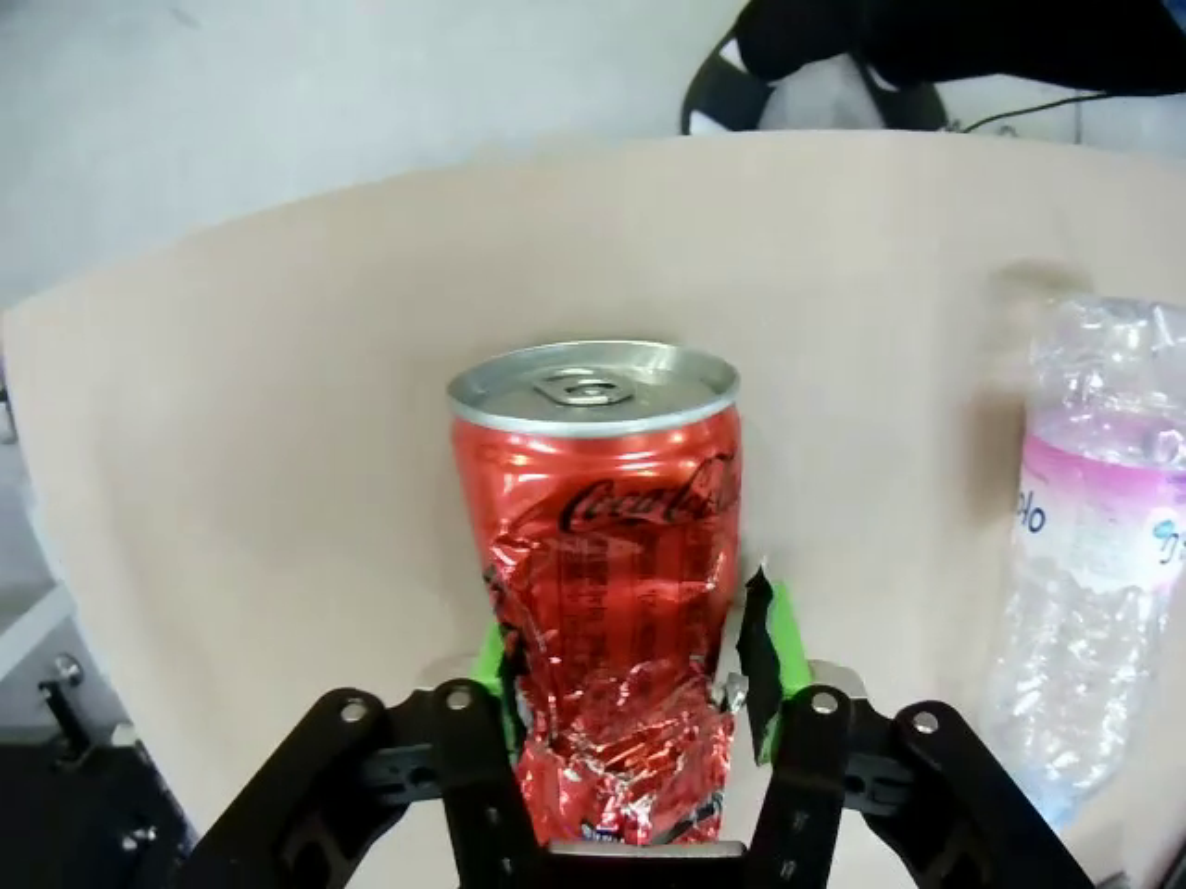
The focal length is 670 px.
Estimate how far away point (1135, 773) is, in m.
0.208
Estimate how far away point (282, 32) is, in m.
0.572
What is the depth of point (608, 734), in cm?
12.8
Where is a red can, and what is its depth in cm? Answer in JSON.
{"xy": [599, 449], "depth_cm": 10.7}
